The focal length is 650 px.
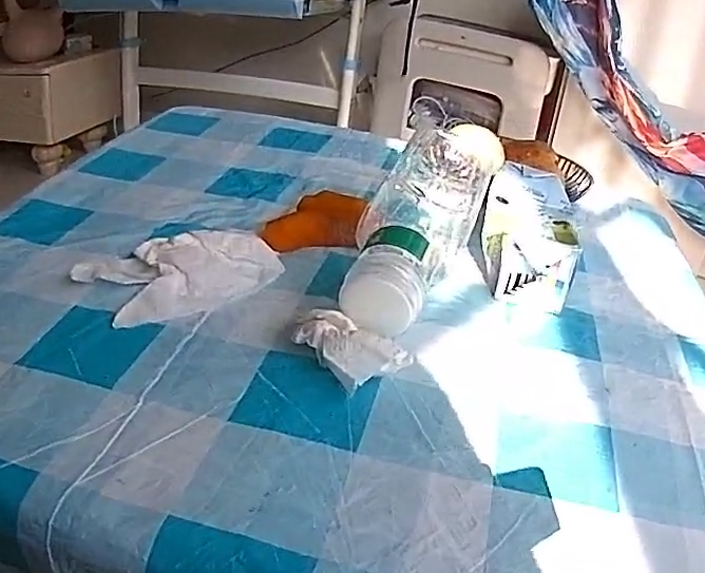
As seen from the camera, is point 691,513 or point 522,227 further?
point 522,227

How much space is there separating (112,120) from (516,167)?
1.517 m

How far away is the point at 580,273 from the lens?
1.369 feet

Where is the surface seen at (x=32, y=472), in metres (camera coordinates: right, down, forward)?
(-0.119, 0.064, 0.212)

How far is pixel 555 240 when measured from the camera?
1.172ft

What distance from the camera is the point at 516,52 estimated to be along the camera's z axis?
1.234 m

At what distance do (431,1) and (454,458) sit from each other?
4.722 ft

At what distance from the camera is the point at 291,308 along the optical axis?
1.104 feet

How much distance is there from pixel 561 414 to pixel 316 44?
145.0cm

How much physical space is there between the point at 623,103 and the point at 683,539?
3.660 feet

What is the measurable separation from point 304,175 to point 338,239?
11.9cm

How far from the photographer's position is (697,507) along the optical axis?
23.4 centimetres

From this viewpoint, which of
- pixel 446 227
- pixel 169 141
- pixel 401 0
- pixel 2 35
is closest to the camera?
pixel 446 227

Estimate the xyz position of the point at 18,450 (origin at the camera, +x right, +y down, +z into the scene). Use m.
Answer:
(-0.129, 0.058, 0.221)

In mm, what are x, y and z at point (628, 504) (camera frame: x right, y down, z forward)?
(113, 83, 234)

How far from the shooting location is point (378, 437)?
0.255 meters

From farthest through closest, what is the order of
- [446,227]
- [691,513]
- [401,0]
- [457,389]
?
[401,0]
[446,227]
[457,389]
[691,513]

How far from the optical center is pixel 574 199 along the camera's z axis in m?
0.528

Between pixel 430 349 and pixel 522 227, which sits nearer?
pixel 430 349

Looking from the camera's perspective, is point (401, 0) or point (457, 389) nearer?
point (457, 389)

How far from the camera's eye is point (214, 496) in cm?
21.6

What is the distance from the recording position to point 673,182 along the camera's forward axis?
1.172 meters

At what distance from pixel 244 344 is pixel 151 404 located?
6.0 cm
